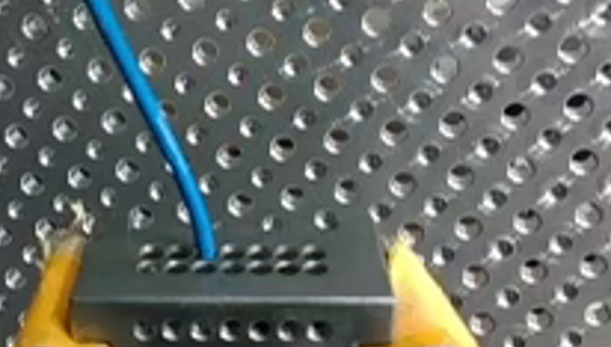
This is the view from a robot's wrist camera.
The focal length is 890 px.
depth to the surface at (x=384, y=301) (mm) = 113
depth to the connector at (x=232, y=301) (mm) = 112
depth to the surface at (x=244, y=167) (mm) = 327
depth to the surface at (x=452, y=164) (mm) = 319
